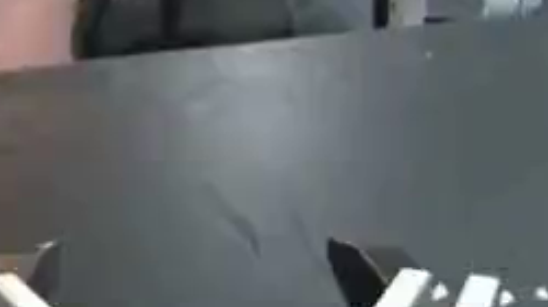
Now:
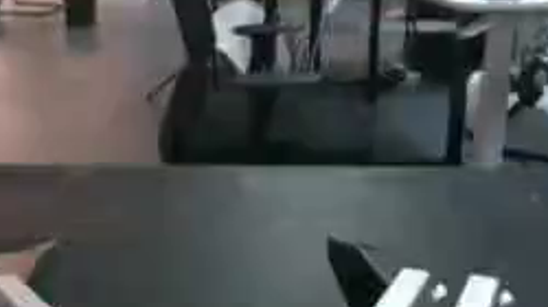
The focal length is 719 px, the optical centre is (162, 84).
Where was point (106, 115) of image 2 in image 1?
[31, 29]
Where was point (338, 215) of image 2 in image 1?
[208, 95]
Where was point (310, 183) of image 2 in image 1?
[182, 63]
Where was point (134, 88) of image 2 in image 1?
out of view
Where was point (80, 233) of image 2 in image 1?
out of view
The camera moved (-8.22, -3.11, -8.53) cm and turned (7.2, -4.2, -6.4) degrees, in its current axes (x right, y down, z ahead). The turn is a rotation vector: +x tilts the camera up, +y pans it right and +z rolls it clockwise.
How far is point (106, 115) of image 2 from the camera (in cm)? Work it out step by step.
Match in image 1: (31, 29)
Lens distortion: small
Without the rotation = (31, 29) rotated by (-7.2, 4.2, 6.4) degrees = (87, 108)
Shift in x = 87 - 106 = -19 px
Pixels from centre = 87 - 162 = -75 px
Depth = (focal length * move right - pixels from centre * move ahead) / shift = (719 * (-8.22) - (-75) * (-8.53)) / (-19) = (-5910.18 - 639.75) / (-19) = -6549.93 / (-19) = 344.7 cm
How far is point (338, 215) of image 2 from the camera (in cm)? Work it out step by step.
Match in image 1: (208, 95)
Lens distortion: small
Without the rotation = (208, 95) rotated by (-7.2, 4.2, 6.4) degrees = (255, 194)
Shift in x = 255 - 338 = -83 px
Pixels from centre = 255 - 162 = 93 px
Depth = (focal length * move right - pixels from centre * move ahead) / shift = (719 * (-8.22) - 93 * (-8.53)) / (-83) = (-5910.18 - (-793.29)) / (-83) = -5116.89 / (-83) = 61.6 cm
